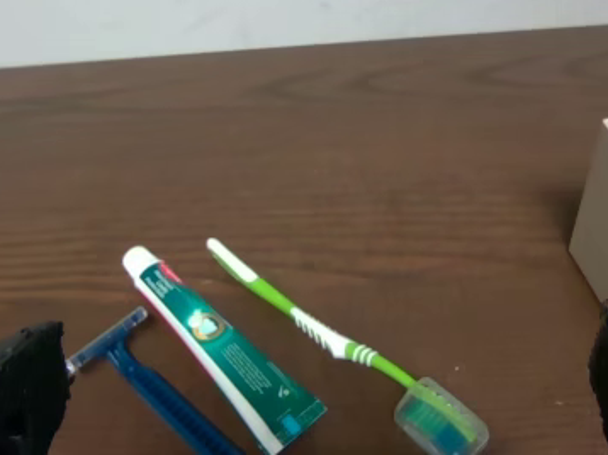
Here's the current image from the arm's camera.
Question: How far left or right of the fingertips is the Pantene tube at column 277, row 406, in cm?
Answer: Roughly 1.7 centimeters left.

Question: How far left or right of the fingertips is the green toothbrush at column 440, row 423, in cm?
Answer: Roughly 5.4 centimeters right.

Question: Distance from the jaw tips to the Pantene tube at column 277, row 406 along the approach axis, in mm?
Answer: Still 103 millimeters.

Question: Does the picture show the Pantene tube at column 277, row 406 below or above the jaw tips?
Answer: The Pantene tube at column 277, row 406 appears below the jaw tips in the picture.

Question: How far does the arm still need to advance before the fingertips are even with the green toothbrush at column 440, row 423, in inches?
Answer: Approximately 3.5 inches.

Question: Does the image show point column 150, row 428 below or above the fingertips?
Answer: Point column 150, row 428 appears below the fingertips in the image.

